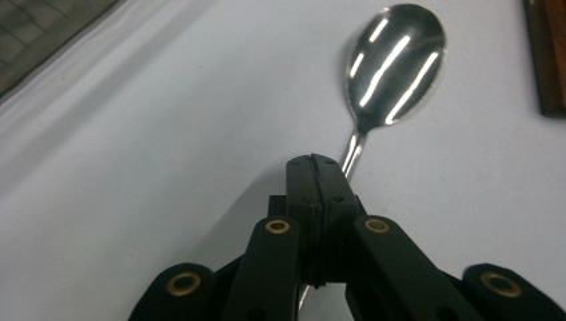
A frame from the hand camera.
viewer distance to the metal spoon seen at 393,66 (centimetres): 11.1
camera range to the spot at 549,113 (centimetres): 12.4
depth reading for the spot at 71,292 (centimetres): 9.9
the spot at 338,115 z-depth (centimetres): 12.1
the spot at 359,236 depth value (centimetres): 6.6
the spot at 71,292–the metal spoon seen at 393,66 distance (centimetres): 14.2
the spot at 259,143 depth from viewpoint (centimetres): 11.7
